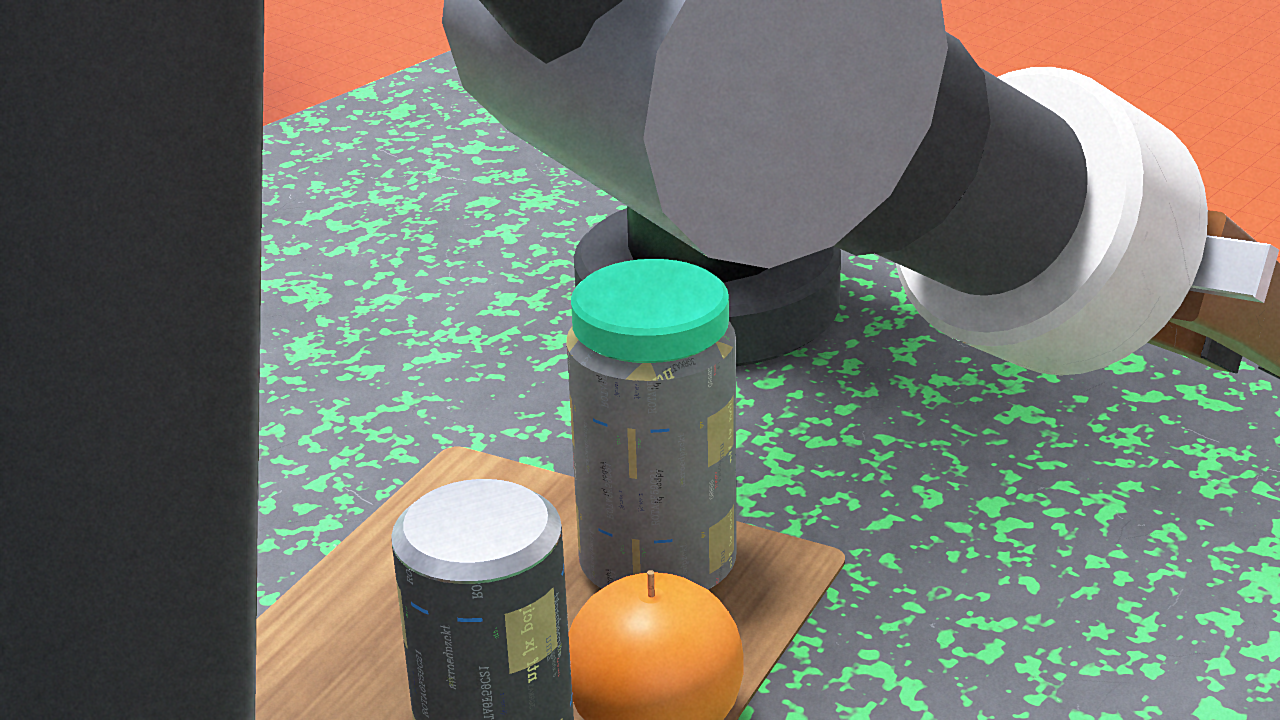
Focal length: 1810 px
As the crow flies, pixel (1016,242) to the jar at (653,422) is 282mm.
In this photo, of pixel (738,498) and the jar at (653,422), the one closer to the camera is the jar at (653,422).
Relative to pixel (1016,242), pixel (1240,47) is further back by 2830mm.
Along the camera's viewing axis, pixel (89,123) is 293mm out.
Looking through the camera, pixel (308,89) is about 3211mm away.
